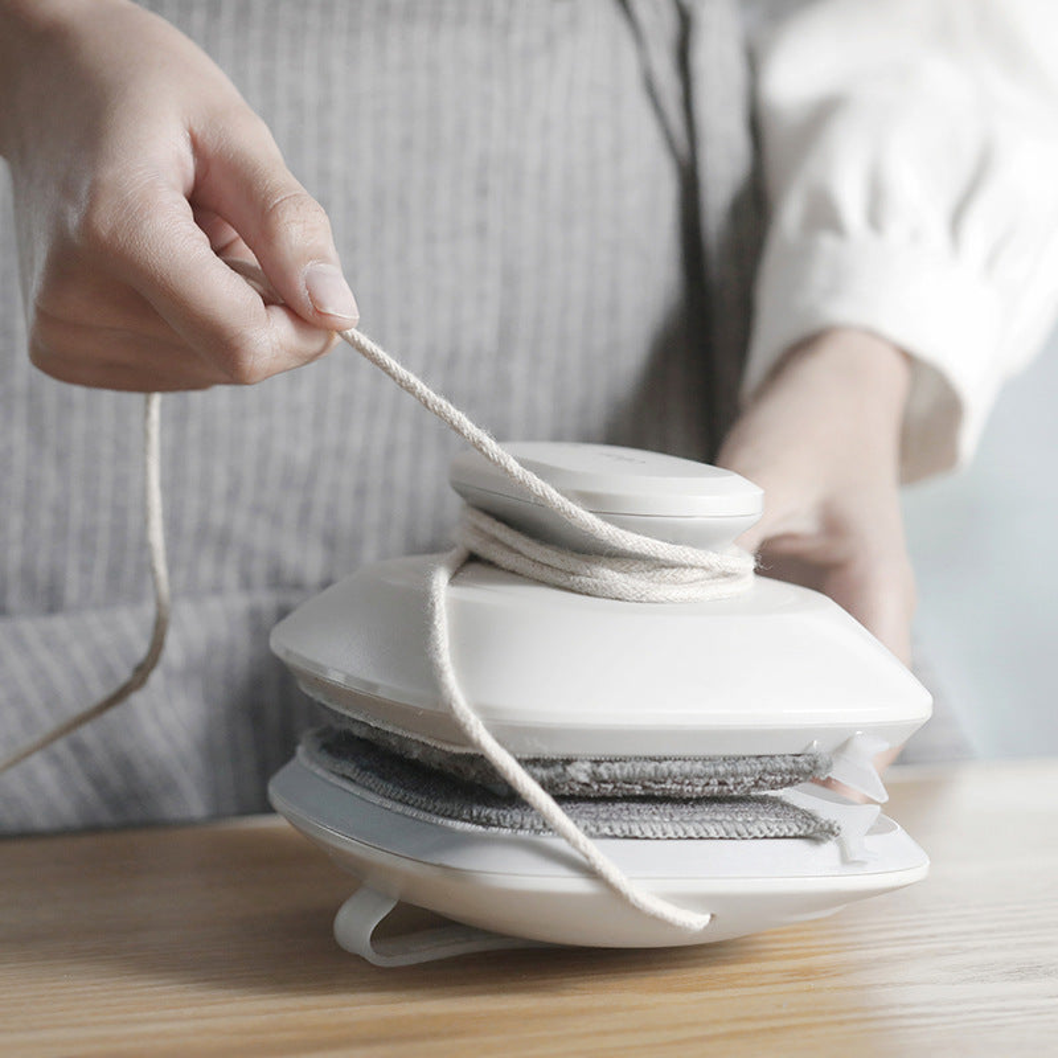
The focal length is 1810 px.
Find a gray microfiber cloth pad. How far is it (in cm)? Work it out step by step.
Location: (524, 819)
Edge pixels: (306, 755), (833, 835)
Apparent size = √((833 - 306)² + (835 - 755)²) = 533 px
Real size ≈ 13.8 cm
Depth = focal length · real size / apparent size = 1810 · 13.8 / 533 = 46.9 cm
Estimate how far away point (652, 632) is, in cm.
45.7
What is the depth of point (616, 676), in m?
0.446
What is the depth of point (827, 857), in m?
0.466
